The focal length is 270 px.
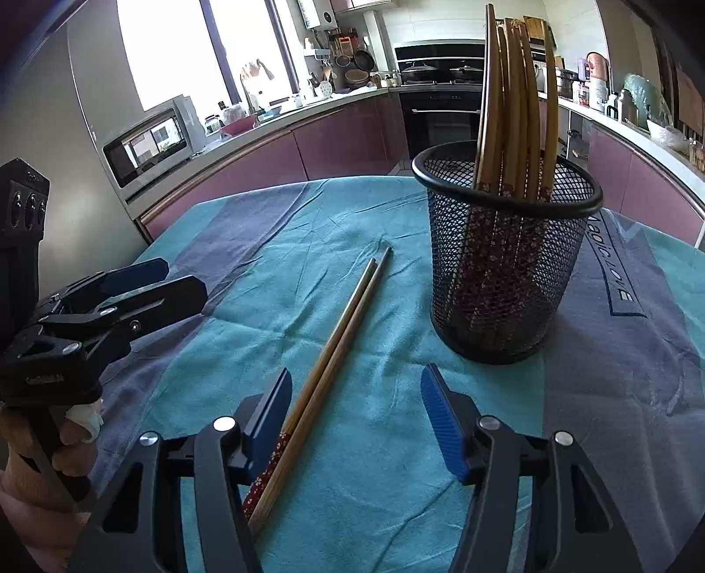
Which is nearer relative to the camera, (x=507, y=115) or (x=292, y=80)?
(x=507, y=115)

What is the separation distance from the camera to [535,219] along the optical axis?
7.1cm

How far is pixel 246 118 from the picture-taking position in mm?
869

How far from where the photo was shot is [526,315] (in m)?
0.109

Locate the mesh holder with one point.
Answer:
(502,260)

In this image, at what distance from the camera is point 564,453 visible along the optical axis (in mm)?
52

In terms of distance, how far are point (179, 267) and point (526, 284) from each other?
358 millimetres

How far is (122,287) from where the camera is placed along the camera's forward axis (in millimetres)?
142

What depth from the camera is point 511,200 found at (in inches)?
2.73

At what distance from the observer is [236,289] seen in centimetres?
22.9

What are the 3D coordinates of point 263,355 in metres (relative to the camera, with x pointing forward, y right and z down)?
(0.172, -0.061, 0.034)

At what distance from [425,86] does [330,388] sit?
7.564ft

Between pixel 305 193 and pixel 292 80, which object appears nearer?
pixel 305 193

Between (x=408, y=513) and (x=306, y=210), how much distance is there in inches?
11.76

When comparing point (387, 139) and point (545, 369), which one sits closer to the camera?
point (545, 369)

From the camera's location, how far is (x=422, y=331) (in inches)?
6.25

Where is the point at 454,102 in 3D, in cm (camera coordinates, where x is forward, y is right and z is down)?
(154.0, 77.1, -156.5)

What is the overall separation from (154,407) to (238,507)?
167 mm
